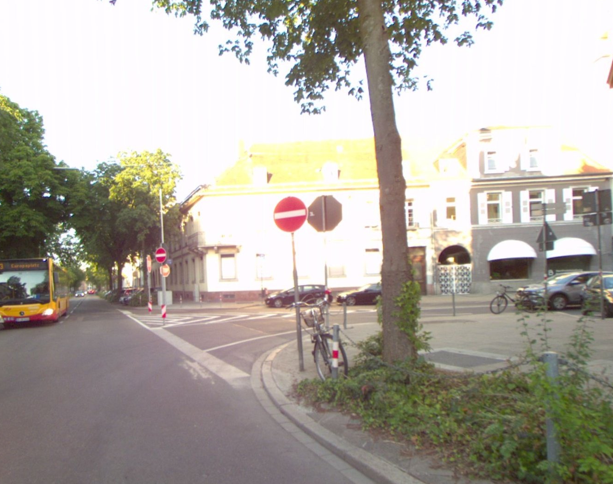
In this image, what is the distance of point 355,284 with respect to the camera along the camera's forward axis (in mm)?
32624

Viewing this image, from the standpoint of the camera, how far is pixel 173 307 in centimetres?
2901

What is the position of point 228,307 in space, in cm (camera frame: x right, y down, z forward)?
(-544, 444, 2771)

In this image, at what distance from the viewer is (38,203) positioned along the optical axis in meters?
27.9

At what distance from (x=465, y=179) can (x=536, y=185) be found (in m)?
5.14

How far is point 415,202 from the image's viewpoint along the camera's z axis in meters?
33.8

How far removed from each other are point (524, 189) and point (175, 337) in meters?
30.0

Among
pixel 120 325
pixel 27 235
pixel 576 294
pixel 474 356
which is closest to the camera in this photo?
pixel 474 356

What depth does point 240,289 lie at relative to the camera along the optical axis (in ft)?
103

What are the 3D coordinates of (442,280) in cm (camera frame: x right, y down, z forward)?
(1075, 342, 3790)

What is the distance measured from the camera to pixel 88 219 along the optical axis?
29.6 meters

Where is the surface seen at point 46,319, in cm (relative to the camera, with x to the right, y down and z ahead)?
(-1077, 313, 1548)

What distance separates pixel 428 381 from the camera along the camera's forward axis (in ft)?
17.4

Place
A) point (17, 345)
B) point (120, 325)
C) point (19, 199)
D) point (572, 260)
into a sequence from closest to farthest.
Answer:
point (17, 345)
point (120, 325)
point (19, 199)
point (572, 260)

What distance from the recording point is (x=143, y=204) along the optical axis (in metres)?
29.8

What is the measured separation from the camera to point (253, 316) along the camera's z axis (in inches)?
807

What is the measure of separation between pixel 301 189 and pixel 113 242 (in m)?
18.9

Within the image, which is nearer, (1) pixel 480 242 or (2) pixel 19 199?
(2) pixel 19 199

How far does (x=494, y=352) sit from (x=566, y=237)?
3038cm

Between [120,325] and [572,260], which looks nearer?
[120,325]

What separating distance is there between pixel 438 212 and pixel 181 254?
22.8 metres

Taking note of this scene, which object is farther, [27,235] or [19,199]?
[27,235]

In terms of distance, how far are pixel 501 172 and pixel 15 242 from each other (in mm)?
36123
